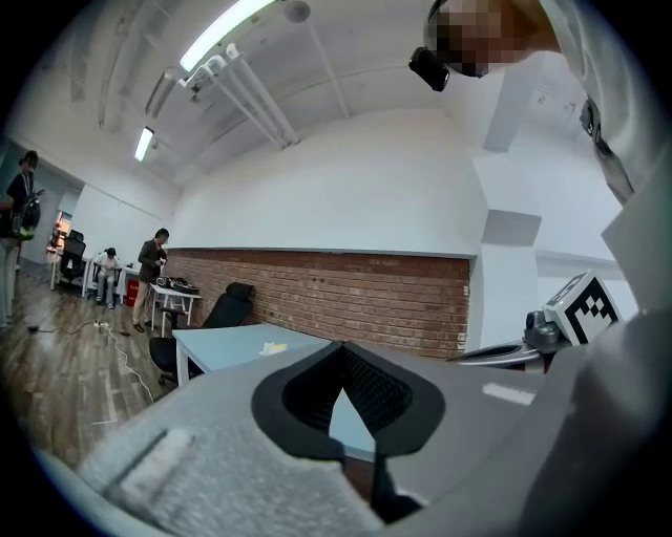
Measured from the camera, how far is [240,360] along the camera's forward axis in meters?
0.550

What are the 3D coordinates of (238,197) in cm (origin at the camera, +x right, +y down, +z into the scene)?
(-125.9, -85.2, 173.2)

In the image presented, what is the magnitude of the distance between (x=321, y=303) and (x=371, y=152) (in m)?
1.362

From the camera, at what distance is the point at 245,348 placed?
0.672 meters

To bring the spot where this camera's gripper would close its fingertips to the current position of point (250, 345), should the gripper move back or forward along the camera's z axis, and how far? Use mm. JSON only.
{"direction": "forward", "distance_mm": 619}

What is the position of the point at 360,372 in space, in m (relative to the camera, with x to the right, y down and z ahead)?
(0.013, 0.062, 0.080)

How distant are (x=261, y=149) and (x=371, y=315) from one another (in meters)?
2.595

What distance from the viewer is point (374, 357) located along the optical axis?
8.2 cm

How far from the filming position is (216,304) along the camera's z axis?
132.9 cm

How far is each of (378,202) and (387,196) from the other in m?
0.085

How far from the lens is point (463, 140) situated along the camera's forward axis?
947 millimetres

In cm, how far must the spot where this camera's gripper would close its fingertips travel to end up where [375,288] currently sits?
101.6

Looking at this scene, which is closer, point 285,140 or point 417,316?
point 417,316

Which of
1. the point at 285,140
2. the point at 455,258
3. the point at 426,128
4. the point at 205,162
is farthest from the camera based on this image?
the point at 205,162

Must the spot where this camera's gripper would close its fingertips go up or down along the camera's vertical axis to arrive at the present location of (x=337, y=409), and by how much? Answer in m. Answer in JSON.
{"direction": "down", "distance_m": 0.370}

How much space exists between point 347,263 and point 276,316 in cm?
76.3

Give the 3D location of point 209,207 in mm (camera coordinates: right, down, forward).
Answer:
(-2038, -914, 2024)

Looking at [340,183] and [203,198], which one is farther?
[203,198]

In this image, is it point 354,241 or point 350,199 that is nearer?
point 354,241

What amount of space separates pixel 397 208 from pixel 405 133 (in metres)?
0.861

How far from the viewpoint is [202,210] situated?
2121 millimetres

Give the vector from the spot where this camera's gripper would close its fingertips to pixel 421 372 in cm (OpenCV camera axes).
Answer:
(3.0, -0.4, -5.1)

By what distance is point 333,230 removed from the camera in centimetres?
115.1

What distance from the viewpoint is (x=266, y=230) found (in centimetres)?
139.3

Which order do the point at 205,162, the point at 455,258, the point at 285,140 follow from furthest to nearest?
the point at 205,162, the point at 285,140, the point at 455,258

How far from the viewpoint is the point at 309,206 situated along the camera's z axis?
4.219 ft

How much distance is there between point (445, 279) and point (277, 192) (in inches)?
65.54
